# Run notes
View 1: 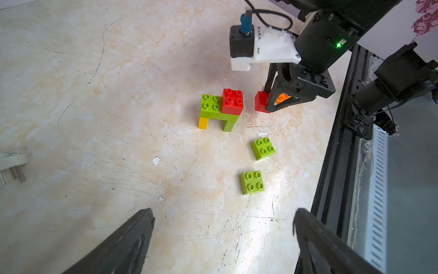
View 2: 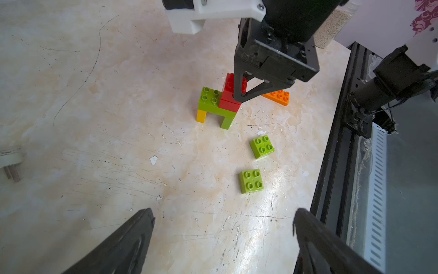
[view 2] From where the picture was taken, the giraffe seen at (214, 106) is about 243 mm away.
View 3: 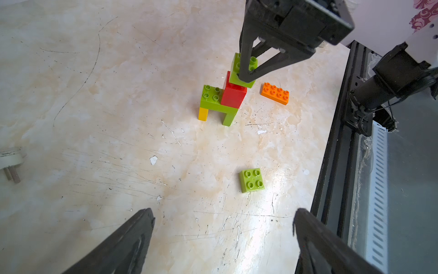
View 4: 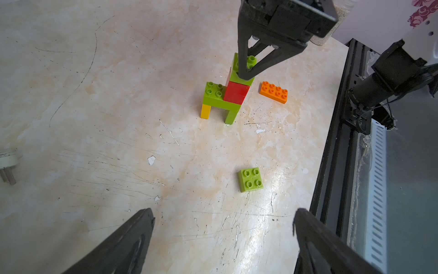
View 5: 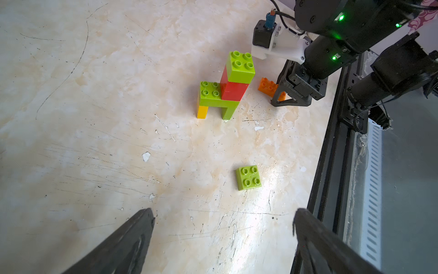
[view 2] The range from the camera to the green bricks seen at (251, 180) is 243 mm.
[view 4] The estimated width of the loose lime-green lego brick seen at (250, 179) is 36 mm.
